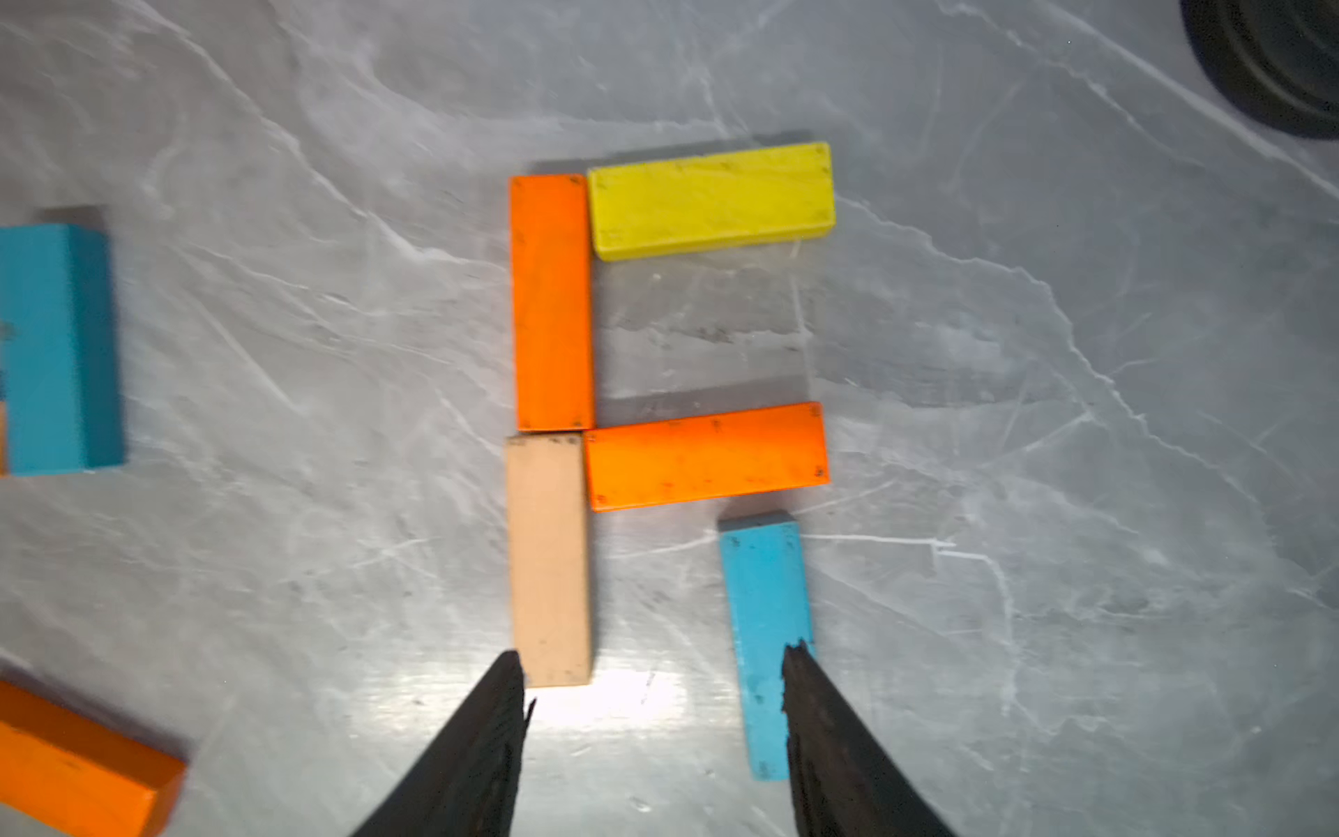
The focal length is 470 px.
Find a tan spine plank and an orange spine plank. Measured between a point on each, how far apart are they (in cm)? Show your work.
Tan spine plank: pixel (548, 558), depth ≈ 17.9 cm
Orange spine plank: pixel (550, 304), depth ≈ 17.8 cm
Difference in the image plane ≈ 9.0 cm
Depth difference = 17.9 - 17.8 = 0.1 cm
Distance = √(difference in the image plane² + depth difference²) = √(9.0² + 0.1²) = 9.0 cm
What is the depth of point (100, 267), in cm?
19.1
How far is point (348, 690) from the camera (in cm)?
19.5
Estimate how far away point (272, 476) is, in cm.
19.5
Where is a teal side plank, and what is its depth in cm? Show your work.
Position in the image: (761, 595)
Edges: (733, 646), (813, 635)
Size in the image = √((813 - 733)² + (646 - 635)²) = 81 px
Actual size ≈ 3.0 cm
Depth = focal length × actual size / size in the image = 470 × 3.0 / 81 = 17.4 cm
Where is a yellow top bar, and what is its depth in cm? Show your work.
Position in the image: (710, 198)
Edges: (590, 215), (832, 188)
Size in the image = √((832 - 590)² + (215 - 188)²) = 244 px
Actual size ≈ 9.1 cm
Depth = focal length × actual size / size in the image = 470 × 9.1 / 244 = 17.5 cm
